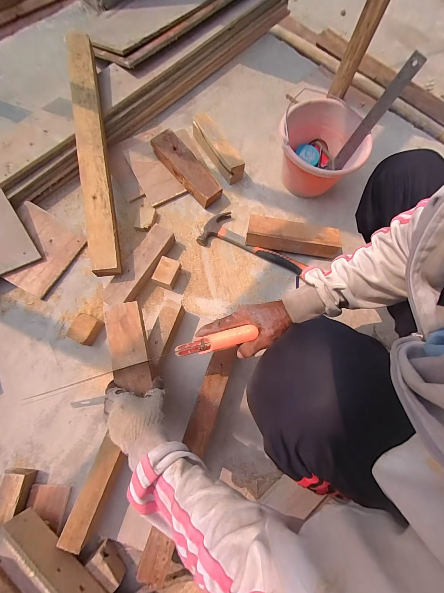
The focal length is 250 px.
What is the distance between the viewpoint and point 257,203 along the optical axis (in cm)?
77.9

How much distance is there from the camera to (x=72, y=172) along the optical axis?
768mm

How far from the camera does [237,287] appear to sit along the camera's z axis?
0.701 metres

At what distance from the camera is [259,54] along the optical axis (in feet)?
3.263

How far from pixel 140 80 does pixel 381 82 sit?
3.737 feet

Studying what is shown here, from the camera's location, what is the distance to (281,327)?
38.8cm

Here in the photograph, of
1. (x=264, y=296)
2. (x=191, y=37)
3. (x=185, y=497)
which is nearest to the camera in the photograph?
(x=185, y=497)

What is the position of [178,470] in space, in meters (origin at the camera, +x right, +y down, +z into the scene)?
(-0.057, 0.228, 0.330)

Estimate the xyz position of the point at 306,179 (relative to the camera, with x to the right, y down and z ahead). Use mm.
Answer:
(249, -345, 745)

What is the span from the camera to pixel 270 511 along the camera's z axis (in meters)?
0.297

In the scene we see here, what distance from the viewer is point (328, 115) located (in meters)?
0.729

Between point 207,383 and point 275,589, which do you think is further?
point 207,383

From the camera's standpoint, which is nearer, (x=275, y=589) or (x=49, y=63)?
(x=275, y=589)

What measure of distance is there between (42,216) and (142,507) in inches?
29.55

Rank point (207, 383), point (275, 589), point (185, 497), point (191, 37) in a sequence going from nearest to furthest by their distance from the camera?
1. point (275, 589)
2. point (185, 497)
3. point (207, 383)
4. point (191, 37)

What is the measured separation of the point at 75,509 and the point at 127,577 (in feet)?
0.612

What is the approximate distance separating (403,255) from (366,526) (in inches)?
12.33

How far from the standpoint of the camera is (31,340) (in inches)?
24.89

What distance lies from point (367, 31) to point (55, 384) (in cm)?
126.2

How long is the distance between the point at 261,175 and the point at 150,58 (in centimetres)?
52.0

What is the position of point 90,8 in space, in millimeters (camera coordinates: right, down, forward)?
(-533, -1164, 1020)

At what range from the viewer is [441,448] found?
0.332 feet

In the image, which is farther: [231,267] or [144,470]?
[231,267]
